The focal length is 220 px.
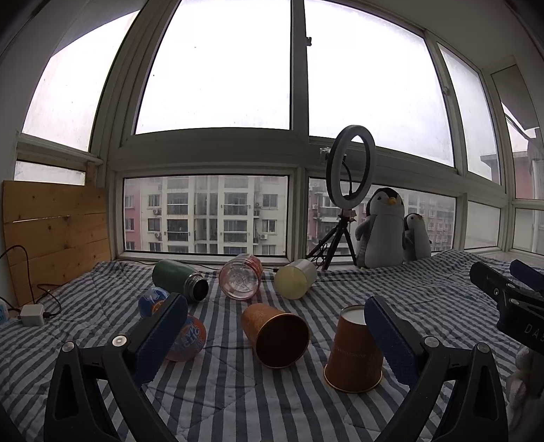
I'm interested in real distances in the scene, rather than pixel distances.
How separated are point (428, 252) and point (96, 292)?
1.066 meters

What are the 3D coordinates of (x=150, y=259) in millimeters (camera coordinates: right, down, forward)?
(-437, 133, 678)

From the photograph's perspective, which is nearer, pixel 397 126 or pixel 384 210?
pixel 384 210

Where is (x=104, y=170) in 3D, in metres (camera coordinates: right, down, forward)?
(-0.627, -0.195, 0.610)

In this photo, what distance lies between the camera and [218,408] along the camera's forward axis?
144 millimetres

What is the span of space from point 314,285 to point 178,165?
1.856ft

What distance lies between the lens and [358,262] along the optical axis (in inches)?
27.30

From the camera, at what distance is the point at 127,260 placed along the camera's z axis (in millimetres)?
658

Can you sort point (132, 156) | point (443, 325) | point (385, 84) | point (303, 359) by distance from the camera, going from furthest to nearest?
point (385, 84), point (132, 156), point (443, 325), point (303, 359)

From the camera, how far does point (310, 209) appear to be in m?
0.759

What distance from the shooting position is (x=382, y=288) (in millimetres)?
463

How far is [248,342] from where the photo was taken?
271 millimetres

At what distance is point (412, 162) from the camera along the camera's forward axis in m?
0.730

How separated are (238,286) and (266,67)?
2.554 feet

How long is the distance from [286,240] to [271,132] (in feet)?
1.254

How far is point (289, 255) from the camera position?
74.0 centimetres

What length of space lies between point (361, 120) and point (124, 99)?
961 mm

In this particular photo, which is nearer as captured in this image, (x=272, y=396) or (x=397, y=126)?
(x=272, y=396)

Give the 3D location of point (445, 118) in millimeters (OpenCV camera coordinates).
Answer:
(966, -594, 809)

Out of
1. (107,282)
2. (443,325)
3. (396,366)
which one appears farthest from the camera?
(107,282)

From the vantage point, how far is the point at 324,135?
74.8 centimetres

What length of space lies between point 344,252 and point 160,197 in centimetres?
71.2

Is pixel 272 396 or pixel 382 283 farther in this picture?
pixel 382 283
